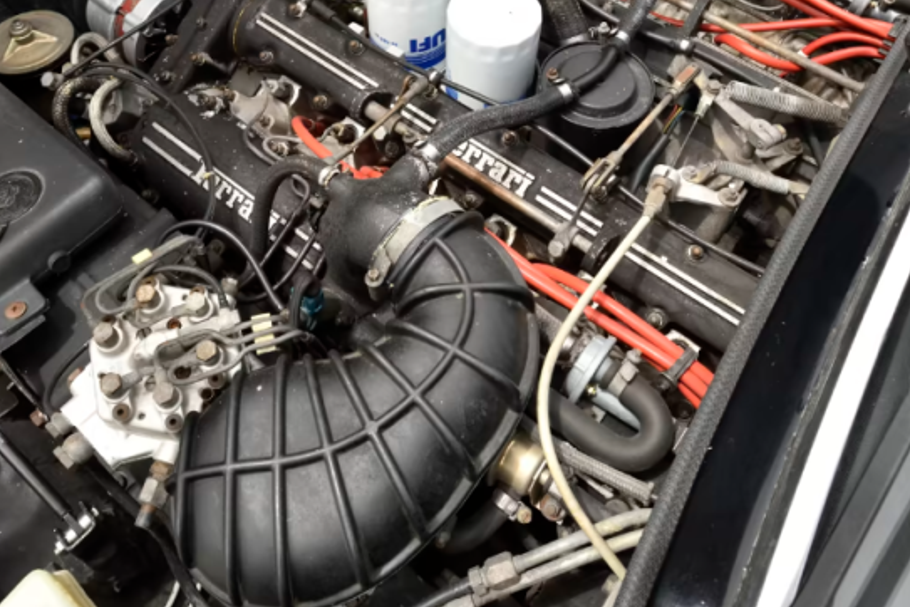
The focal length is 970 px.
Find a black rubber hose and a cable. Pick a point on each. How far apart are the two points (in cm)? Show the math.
Black rubber hose: at (362, 411), depth ≈ 64.7 cm
Cable: at (550, 379), depth ≈ 70.6 cm
Offset across the image ≈ 13.3 cm
Depth offset = 70.6 − 64.7 = 5.9 cm
Total distance = √(offset across the image² + depth offset²) = √(13.3² + 5.9²) = 14.5 cm
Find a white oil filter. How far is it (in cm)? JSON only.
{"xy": [491, 41], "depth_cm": 88.8}
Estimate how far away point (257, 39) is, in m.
1.01
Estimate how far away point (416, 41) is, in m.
0.98
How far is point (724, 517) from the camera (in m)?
0.55
